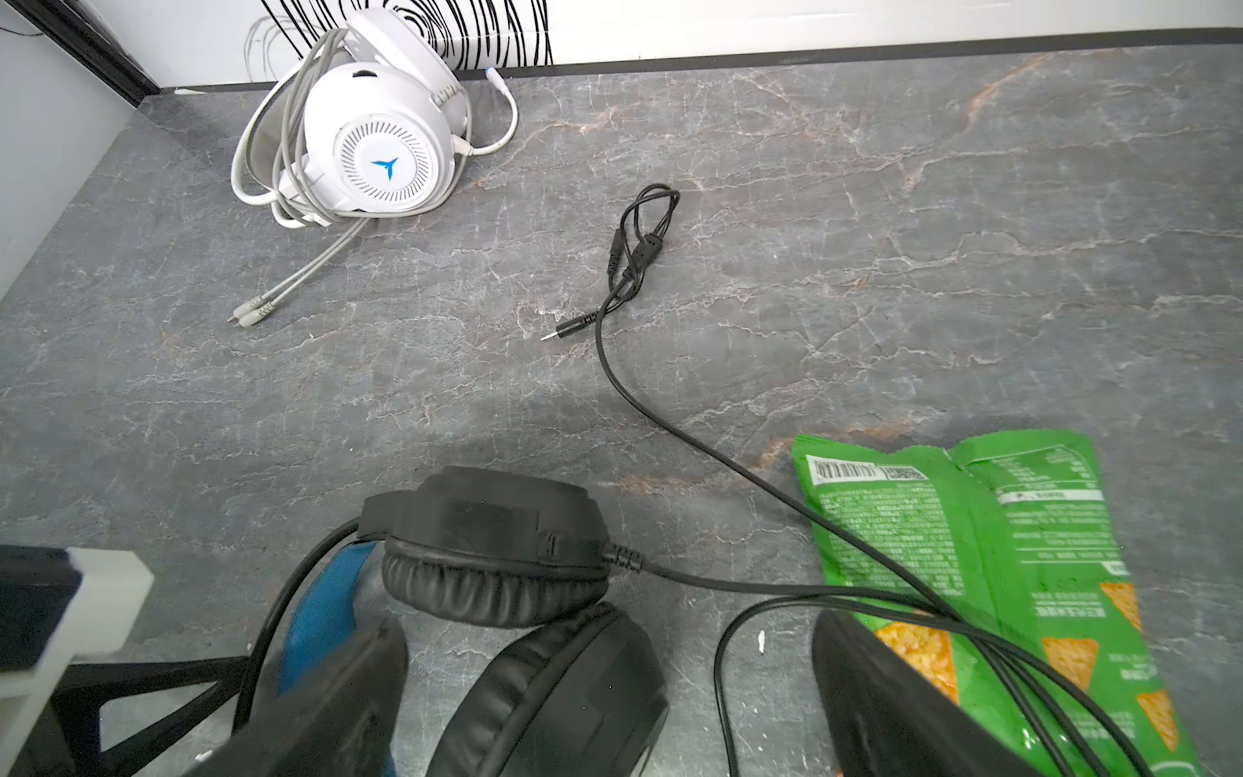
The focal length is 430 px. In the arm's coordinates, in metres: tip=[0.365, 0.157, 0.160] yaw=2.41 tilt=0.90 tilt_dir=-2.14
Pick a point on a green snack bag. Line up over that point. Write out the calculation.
Green snack bag: pixel (990, 516)
Going straight down, the gripper lands at: (661, 609)
Error right in the image ≈ 0.143 m
Error up in the image ≈ 0.034 m
Image right, in the arm's axes = (cos(yaw), sin(yaw)) = (cos(2.41), sin(2.41)) = (-0.744, 0.668)
Image up, in the arm's axes = (-sin(yaw), cos(yaw)) = (-0.668, -0.744)
Move = error right × image right + error up × image up = 0.143 × (-0.744, 0.668) + 0.034 × (-0.668, -0.744) = (-0.129, 0.070) m
Target = tip + move = (0.365, 0.157) + (-0.129, 0.070) = (0.236, 0.227) m
Distance to move = √((-0.129)² + 0.070²) = 0.147 m
Lined up before the move (within 0.02 m)? 0.147 ≥ 0.02, so no
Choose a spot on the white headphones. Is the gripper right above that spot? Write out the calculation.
White headphones: pixel (360, 141)
Going straight down, the gripper lands at: (661, 609)
Error right in the image ≈ -0.186 m
Error up in the image ≈ 0.276 m
Image right, in the arm's axes = (cos(yaw), sin(yaw)) = (cos(2.41), sin(2.41)) = (-0.744, 0.668)
Image up, in the arm's axes = (-sin(yaw), cos(yaw)) = (-0.668, -0.744)
Move = error right × image right + error up × image up = -0.186 × (-0.744, 0.668) + 0.276 × (-0.668, -0.744) = (-0.046, -0.330) m
Target = tip + move = (0.365, 0.157) + (-0.046, -0.330) = (0.319, -0.173) m
Distance to move = √((-0.046)² + (-0.330)²) = 0.333 m
Lined up (within 0.02 m)? 0.333 ≥ 0.02, so no
